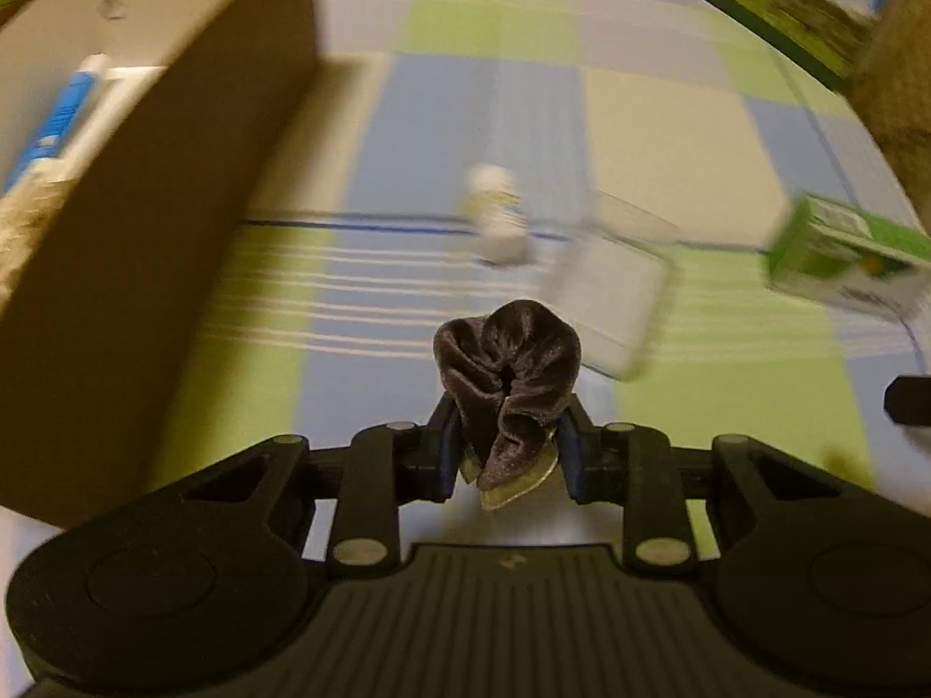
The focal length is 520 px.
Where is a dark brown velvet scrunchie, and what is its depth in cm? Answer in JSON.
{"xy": [508, 377], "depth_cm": 12.9}
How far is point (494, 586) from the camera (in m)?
0.054
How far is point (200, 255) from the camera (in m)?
0.213
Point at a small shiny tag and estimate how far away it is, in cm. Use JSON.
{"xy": [515, 488], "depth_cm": 12.6}
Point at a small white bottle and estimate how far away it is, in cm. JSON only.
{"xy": [496, 217], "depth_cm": 25.4}
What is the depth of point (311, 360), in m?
0.222
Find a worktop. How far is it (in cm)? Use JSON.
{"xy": [456, 68], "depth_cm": 36.1}
